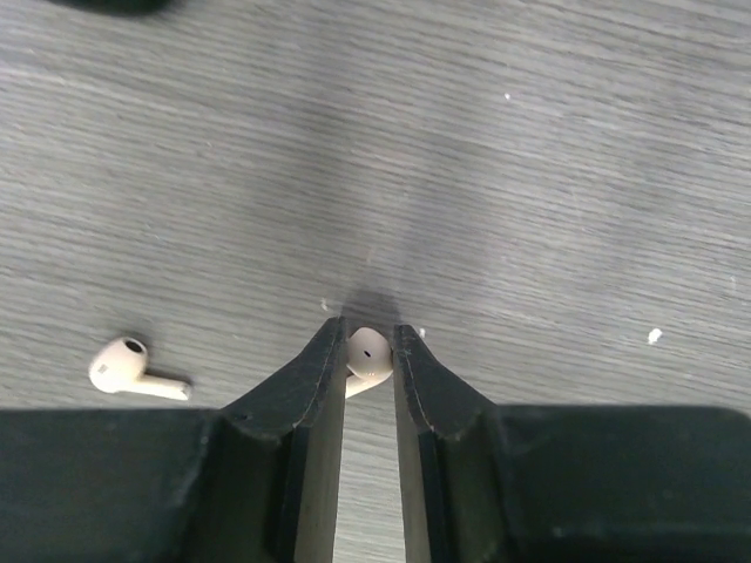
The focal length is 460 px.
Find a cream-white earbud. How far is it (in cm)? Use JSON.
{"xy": [119, 366], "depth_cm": 14.8}
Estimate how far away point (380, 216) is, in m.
0.144
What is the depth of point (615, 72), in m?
0.131
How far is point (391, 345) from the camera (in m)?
0.157
